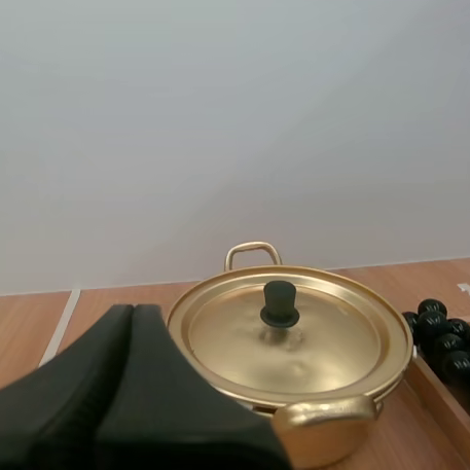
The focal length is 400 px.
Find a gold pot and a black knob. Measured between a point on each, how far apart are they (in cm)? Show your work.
Gold pot: pixel (294, 353), depth: about 25.8 cm
Black knob: pixel (280, 303), depth: about 27.9 cm
Offset across the image: about 2.8 cm
Depth offset = 27.9 - 25.8 = 2.1 cm
Total distance = sqrt(offset across the image^2 + depth offset^2) = sqrt(2.8^2 + 2.1^2) = 3.5 cm
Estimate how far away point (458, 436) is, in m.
0.259
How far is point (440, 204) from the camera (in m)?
0.472
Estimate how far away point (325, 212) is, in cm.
47.8
